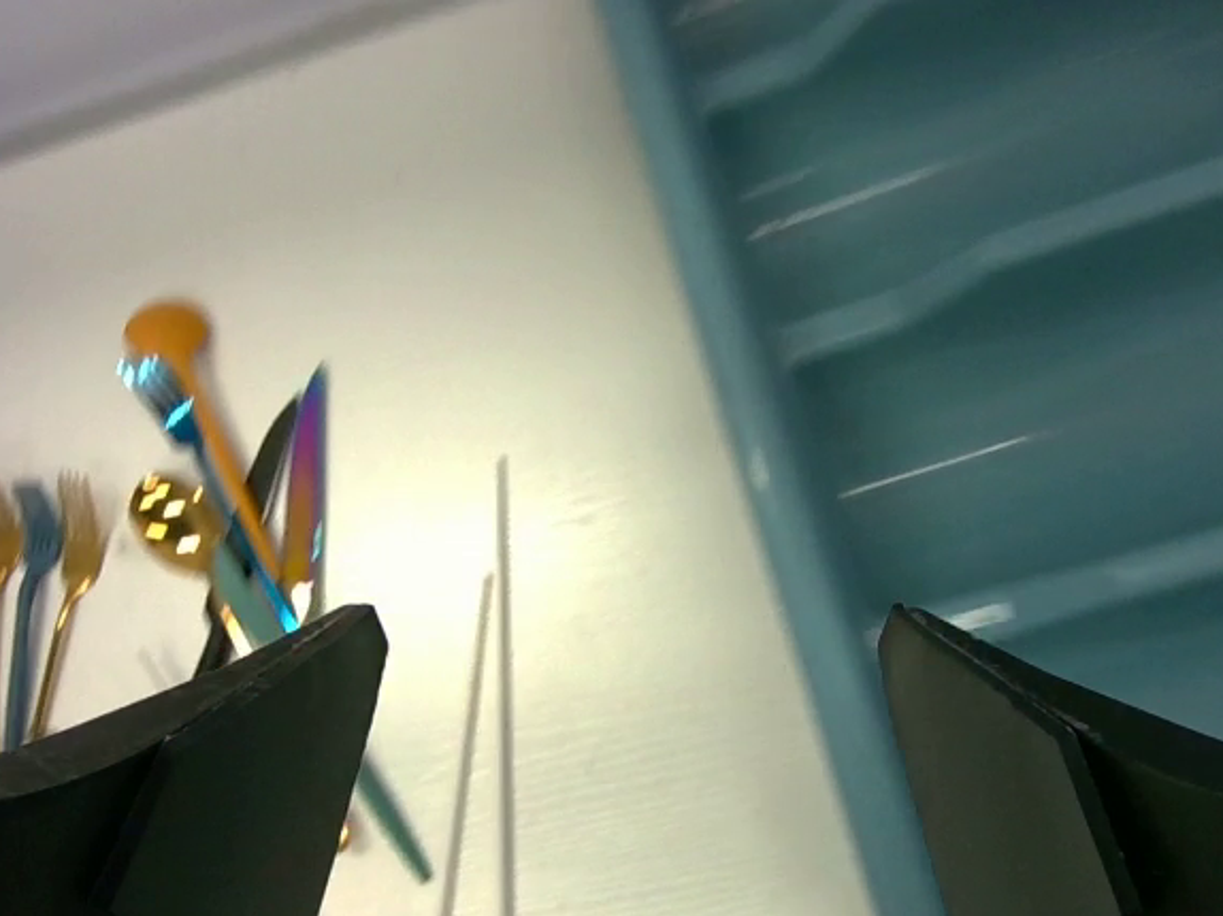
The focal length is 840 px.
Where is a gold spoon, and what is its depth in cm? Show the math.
Pixel: (175, 522)
Opposite edges: (128, 501), (220, 541)
Apparent size = √((220 - 128)² + (541 - 501)²) = 100 px
Real size ≈ 5.1 cm
Depth = focal length × real size / apparent size = 840 × 5.1 / 100 = 42.8 cm
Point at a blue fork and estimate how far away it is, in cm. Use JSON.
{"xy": [43, 533], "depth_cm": 44.7}
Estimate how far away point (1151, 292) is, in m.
0.322
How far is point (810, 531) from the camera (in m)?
0.274
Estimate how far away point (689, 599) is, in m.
0.370
